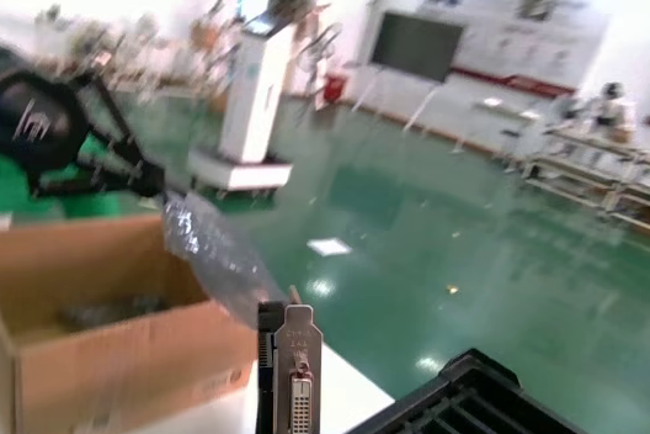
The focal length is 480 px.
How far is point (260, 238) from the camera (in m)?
2.97
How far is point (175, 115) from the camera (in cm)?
537.5
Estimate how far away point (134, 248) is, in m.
0.73
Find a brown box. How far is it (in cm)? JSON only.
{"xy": [63, 390], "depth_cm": 47.0}
